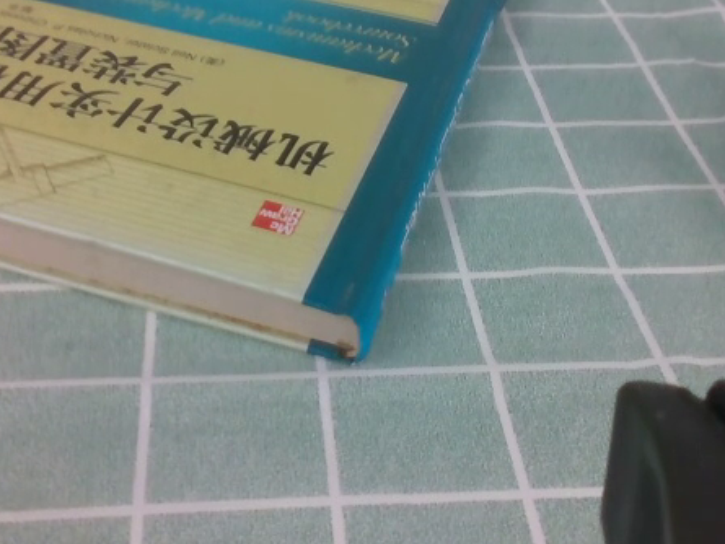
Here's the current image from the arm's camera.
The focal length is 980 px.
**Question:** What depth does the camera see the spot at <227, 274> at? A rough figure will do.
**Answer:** 28 cm

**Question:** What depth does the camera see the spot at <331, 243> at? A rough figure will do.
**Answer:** 29 cm

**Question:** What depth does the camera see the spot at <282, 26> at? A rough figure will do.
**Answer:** 38 cm

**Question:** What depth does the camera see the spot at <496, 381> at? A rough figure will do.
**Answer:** 29 cm

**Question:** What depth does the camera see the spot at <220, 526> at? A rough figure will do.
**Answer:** 25 cm

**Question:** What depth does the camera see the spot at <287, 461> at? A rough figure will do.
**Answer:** 26 cm

